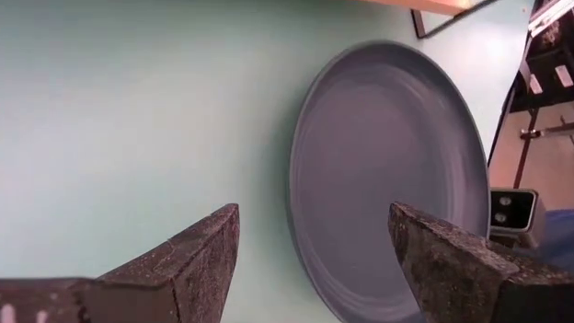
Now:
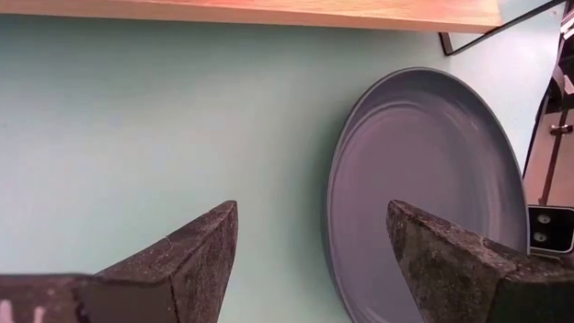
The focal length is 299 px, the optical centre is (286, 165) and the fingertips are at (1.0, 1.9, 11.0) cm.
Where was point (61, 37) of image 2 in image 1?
out of view
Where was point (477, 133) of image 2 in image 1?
[444, 112]
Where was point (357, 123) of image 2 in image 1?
[319, 98]
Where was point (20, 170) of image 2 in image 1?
out of view
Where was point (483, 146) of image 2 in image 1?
[449, 126]
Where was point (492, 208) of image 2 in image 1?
[457, 192]
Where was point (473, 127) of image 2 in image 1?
[440, 105]
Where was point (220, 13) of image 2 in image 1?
out of view
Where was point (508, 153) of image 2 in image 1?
[473, 133]
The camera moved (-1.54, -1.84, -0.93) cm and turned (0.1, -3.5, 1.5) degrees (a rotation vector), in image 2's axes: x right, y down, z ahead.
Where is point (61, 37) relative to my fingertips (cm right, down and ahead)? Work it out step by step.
Same point in image 1: out of view, so can't triangulate
Estimated depth ≈ 13.1 cm
Right of the camera ≈ -10.1 cm
Down from the camera ≈ -5.7 cm
Offset = (right, down, depth) − fingertips = (-10.1, -5.7, 13.1) − (1.0, 1.9, 11.0) = (-11.1, -7.6, 2.1) cm
Would the fingertips close on that exact spot? no
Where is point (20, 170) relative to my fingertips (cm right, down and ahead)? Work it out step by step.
Same point in image 1: out of view, so can't triangulate
Estimated depth ≈ 11.6 cm
Right of the camera ≈ -10.5 cm
Down from the camera ≈ 0.2 cm
Offset = (right, down, depth) − fingertips = (-10.5, 0.2, 11.6) − (1.0, 1.9, 11.0) = (-11.5, -1.7, 0.6) cm
Would the fingertips close on that exact spot? no
